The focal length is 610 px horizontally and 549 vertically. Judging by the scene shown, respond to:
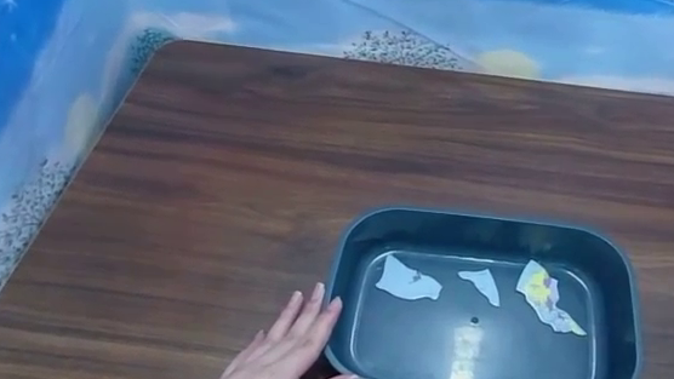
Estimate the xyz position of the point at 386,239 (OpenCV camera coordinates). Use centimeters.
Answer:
(4.8, 5.2, 57.5)

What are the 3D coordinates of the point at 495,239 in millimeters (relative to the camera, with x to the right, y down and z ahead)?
(149, 53, 561)

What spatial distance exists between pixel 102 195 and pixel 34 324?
14.1 centimetres

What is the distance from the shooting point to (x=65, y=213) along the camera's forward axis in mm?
624

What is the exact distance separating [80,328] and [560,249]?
423mm

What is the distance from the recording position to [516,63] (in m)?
0.673

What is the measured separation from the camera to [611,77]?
0.662 metres

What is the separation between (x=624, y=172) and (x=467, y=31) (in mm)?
240

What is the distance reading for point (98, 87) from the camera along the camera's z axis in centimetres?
69.6

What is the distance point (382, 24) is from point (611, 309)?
1.324 feet

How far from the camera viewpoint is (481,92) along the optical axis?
2.243 ft

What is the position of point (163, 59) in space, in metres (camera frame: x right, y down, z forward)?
(-0.200, -0.170, 0.738)

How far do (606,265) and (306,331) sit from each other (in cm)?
27.6

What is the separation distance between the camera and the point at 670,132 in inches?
24.78

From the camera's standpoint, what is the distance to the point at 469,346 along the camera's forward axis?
1.675 ft

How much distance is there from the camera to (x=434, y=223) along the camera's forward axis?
1.873 feet

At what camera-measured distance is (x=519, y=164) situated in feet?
2.026
